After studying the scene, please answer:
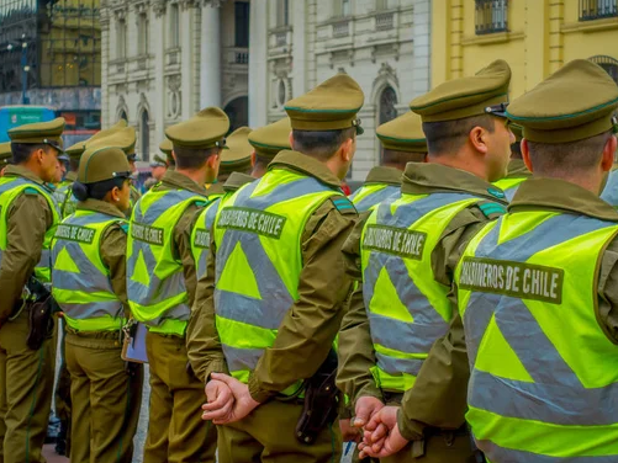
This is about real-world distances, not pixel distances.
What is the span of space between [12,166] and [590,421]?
520 centimetres

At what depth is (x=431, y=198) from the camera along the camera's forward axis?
150 inches

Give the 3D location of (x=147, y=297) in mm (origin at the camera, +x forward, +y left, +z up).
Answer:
(6105, 832, -340)

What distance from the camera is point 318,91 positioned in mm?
4676

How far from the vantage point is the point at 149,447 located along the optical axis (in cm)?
627

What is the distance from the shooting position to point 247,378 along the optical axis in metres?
4.66

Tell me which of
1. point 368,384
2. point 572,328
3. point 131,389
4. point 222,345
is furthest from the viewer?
point 131,389

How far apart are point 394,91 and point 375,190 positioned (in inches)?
982

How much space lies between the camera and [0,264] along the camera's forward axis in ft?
23.6

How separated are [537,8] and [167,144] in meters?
16.1

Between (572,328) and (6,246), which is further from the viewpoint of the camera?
(6,246)

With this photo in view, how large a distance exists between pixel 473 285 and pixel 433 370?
0.35 meters

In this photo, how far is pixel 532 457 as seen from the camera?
3.18 meters

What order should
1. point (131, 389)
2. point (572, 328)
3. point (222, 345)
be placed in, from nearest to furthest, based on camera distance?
point (572, 328), point (222, 345), point (131, 389)

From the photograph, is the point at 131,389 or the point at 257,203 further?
the point at 131,389

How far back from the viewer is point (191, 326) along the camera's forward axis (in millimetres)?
5103

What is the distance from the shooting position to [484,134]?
3872mm

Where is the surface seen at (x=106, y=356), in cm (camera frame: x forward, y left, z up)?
(662, 113, -70)

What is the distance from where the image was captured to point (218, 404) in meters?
4.54

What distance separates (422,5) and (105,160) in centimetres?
2343

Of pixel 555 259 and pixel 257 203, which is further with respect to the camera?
pixel 257 203

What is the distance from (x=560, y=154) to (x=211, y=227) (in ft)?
7.89

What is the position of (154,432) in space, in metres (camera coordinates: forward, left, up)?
(6.27, 0.82, -1.07)
